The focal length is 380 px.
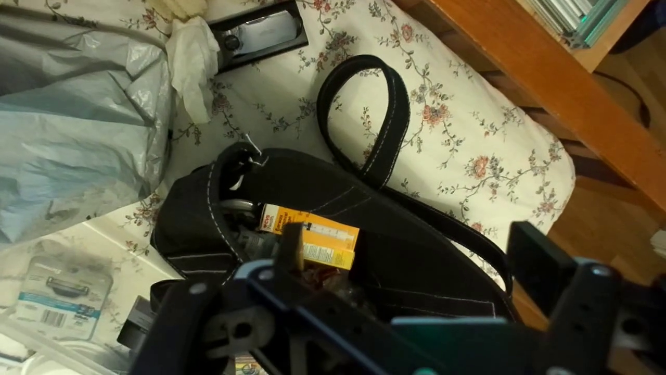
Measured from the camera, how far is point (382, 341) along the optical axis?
8.0cm

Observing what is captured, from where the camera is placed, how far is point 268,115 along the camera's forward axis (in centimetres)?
55.2

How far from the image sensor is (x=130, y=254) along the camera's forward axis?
566mm

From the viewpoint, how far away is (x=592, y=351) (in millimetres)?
76

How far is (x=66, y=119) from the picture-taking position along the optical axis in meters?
0.36

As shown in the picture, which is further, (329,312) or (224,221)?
(224,221)

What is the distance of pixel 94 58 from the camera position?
1.498 feet

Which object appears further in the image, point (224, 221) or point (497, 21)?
point (497, 21)

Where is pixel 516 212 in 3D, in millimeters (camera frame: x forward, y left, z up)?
(691, -328, -41)

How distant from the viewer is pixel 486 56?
47.8 cm

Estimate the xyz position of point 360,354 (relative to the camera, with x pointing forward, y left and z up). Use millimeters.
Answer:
(77, -5, -33)

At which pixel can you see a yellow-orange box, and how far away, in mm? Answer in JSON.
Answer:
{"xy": [317, 229], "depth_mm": 519}

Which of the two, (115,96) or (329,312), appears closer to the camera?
(329,312)

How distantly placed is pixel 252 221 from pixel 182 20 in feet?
0.88

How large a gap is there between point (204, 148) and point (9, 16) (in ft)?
0.85

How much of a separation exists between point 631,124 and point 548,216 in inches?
8.88

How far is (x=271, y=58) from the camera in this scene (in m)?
0.53

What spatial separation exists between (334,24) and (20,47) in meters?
0.37
